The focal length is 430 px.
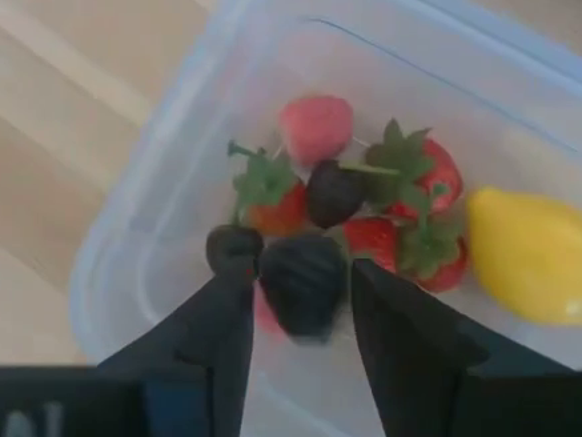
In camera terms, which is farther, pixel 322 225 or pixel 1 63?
pixel 1 63

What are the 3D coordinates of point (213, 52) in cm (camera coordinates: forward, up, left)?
(18.6, 7.3, 3.4)

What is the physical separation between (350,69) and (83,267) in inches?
5.76

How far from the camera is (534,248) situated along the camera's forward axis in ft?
0.488

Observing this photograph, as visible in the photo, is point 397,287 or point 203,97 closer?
point 397,287

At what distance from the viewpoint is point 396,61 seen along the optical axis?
0.185 metres

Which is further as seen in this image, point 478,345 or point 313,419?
point 313,419

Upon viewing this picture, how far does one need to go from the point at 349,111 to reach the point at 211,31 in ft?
0.233

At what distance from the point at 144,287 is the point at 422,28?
0.164 metres

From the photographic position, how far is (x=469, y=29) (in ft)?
0.606

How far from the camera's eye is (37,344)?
0.623 ft

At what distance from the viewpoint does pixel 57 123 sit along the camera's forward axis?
0.187 meters

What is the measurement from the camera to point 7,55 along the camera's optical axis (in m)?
0.187

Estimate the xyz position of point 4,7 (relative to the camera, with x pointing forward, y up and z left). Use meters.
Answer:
(0.186, 0.096, 0.131)

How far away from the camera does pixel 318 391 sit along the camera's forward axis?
189 mm

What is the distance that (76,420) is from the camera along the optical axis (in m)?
0.036

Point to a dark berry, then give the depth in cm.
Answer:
(305, 284), 11.2 cm

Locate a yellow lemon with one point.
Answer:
[541,259]

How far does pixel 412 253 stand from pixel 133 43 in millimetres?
147
